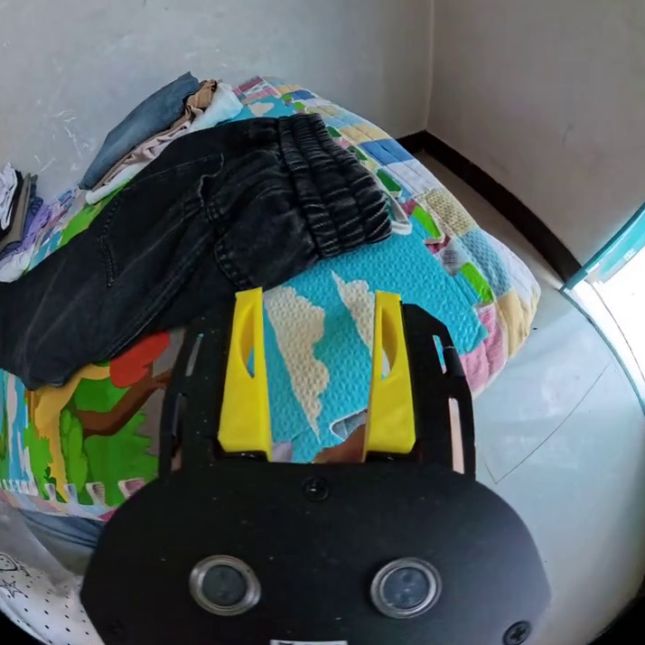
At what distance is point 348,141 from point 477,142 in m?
1.62

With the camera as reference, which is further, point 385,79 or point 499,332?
point 385,79

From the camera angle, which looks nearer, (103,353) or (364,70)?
(103,353)

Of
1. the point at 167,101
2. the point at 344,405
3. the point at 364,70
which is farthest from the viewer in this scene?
the point at 364,70

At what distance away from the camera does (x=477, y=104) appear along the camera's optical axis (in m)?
1.09

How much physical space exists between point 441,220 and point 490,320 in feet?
0.57

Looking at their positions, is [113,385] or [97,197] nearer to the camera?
[113,385]

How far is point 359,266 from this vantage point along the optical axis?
338 millimetres

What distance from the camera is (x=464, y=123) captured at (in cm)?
129.5

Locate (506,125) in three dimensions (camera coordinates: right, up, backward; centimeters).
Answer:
(118.1, 117.9, -102.3)

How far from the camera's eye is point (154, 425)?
301mm

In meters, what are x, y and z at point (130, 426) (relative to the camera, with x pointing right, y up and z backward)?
(-0.283, -0.165, -0.300)

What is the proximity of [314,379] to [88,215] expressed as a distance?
969 millimetres

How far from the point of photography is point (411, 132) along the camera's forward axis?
1.61m

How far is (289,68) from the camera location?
89.0 centimetres

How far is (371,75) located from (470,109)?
725mm

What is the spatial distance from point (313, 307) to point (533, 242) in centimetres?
196.3

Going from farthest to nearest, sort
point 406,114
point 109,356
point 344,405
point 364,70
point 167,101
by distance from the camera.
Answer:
point 406,114 → point 364,70 → point 167,101 → point 109,356 → point 344,405

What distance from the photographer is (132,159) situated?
569mm

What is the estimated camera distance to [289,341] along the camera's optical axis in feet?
1.02

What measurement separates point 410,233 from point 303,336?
217 mm

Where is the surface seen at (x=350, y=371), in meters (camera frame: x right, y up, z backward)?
(0.033, -0.057, -0.290)

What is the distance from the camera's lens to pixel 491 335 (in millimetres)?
309
